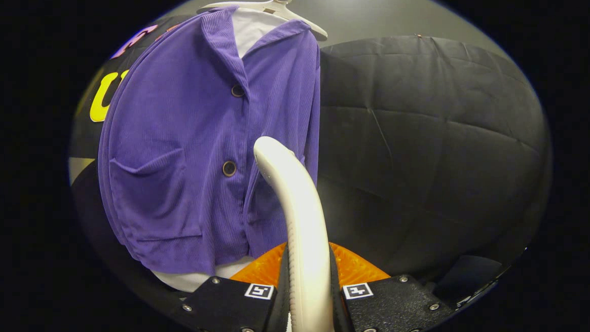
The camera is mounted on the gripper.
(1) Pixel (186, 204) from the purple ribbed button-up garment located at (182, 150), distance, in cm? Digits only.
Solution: 8.4
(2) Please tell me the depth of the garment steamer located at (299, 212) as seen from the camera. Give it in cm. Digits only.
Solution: 11.9
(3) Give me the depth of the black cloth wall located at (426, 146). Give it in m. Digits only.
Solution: 0.449
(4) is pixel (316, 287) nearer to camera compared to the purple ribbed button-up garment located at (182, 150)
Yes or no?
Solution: yes
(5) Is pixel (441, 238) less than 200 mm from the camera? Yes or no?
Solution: no
